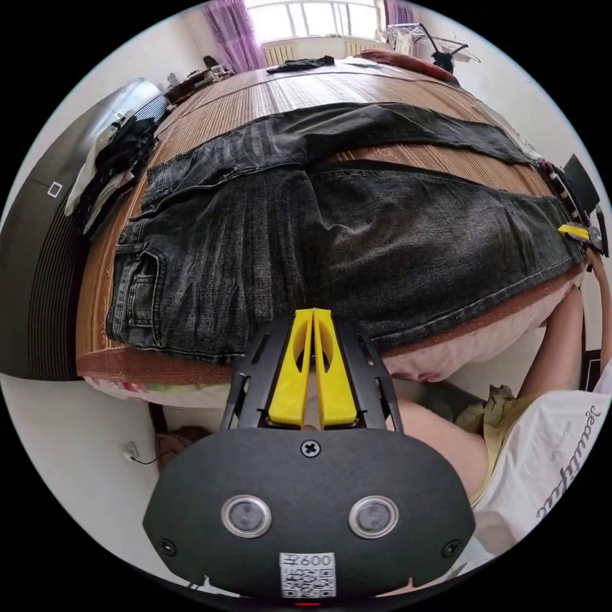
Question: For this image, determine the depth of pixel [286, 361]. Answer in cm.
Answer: It's roughly 8.5cm from the lens.

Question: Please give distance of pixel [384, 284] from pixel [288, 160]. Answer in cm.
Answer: They're about 22.4cm apart.

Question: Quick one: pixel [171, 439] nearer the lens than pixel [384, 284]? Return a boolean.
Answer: false

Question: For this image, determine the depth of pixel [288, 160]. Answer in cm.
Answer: Pixel [288, 160] sits about 20.9cm away.

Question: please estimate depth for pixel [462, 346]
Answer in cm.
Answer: The depth is 18.9cm.

